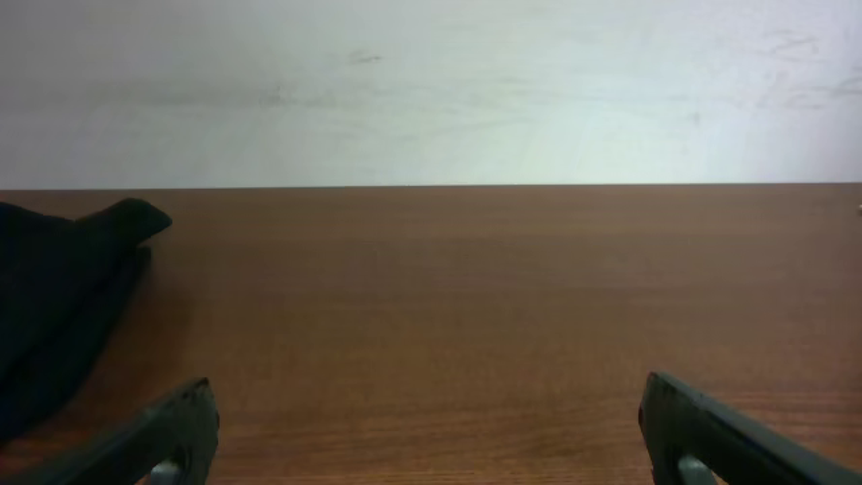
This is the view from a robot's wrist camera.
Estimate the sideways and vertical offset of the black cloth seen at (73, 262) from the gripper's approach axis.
left: 28.9 centimetres / down: 9.4 centimetres

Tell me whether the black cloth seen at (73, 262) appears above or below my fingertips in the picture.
above

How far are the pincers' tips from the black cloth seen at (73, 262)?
roughly 38.4 centimetres

